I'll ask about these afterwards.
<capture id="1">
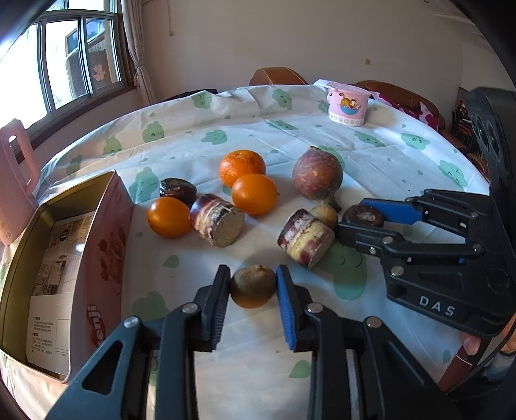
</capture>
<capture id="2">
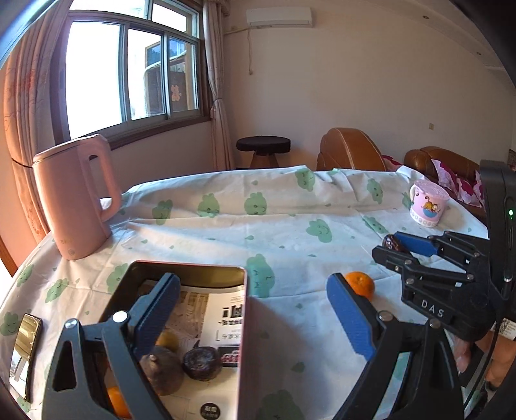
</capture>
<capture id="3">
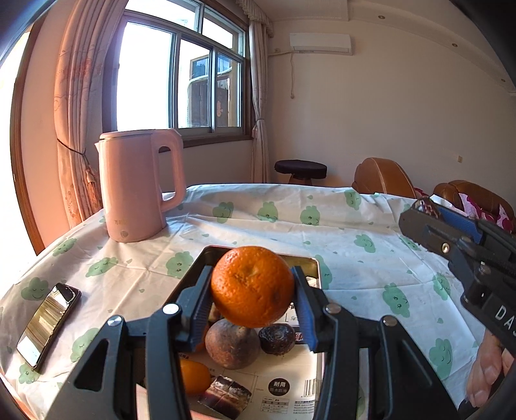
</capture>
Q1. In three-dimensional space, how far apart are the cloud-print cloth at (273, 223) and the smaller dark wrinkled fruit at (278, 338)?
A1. 26.4 cm.

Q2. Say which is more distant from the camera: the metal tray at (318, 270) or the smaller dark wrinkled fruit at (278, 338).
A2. The metal tray.

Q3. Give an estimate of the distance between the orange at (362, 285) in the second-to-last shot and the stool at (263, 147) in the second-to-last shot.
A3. 191.4 cm.

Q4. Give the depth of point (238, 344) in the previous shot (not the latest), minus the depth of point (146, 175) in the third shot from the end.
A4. -6.4 cm.

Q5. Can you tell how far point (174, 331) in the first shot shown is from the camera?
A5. 6.1 cm.

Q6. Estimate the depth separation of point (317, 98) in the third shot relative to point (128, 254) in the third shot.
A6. 173.6 cm.

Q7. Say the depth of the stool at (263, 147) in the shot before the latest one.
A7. 191.7 cm.

